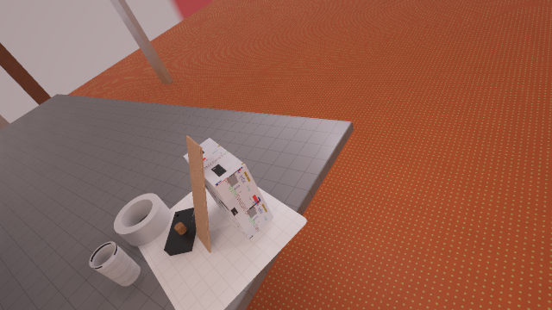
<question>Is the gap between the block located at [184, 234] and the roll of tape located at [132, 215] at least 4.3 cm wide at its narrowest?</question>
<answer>No.</answer>
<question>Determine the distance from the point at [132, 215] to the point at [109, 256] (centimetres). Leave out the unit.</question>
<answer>12.8</answer>
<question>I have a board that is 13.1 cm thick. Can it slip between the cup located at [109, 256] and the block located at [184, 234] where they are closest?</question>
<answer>No.</answer>
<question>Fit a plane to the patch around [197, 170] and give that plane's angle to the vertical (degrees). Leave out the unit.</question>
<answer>25</answer>
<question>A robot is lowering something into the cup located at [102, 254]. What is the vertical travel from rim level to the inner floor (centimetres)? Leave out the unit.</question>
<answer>7.7</answer>
